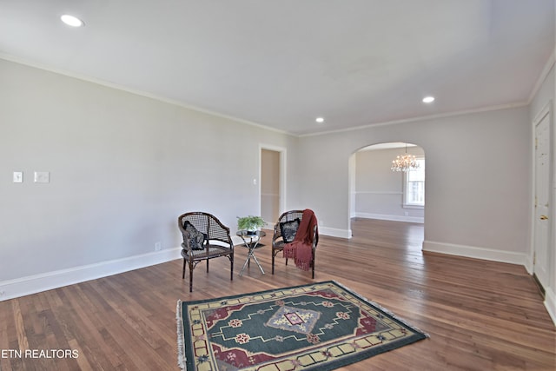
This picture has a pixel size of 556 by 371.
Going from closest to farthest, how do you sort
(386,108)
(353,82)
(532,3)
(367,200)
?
(532,3)
(353,82)
(386,108)
(367,200)

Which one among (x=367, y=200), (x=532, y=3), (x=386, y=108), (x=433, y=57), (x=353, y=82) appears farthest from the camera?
(x=367, y=200)

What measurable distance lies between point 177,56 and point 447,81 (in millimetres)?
3244

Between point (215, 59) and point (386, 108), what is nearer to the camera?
point (215, 59)

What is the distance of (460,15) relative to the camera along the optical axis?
6.29ft

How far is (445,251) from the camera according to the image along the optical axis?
467cm

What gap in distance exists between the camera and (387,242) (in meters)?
5.54

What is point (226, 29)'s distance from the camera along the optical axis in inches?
84.4

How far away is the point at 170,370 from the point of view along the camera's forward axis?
5.61 ft

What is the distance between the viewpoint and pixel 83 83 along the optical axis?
3199 mm

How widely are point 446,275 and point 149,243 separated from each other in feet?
14.3

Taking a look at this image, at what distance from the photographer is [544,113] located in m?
3.03

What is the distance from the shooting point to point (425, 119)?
16.0 ft

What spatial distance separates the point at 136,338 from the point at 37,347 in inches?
27.6

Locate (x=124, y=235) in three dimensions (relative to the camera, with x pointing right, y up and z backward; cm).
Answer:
(-218, -71, -358)

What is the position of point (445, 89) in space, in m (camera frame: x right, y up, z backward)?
(2.29, 1.32, -3.44)

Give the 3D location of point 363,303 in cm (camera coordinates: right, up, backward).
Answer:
(91, -126, -267)

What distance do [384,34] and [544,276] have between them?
3300mm

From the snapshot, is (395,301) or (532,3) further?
(395,301)

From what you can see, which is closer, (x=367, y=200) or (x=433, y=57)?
(x=433, y=57)

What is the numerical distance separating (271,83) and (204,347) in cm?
297

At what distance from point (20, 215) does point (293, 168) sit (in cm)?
516

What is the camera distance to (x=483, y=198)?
14.3ft
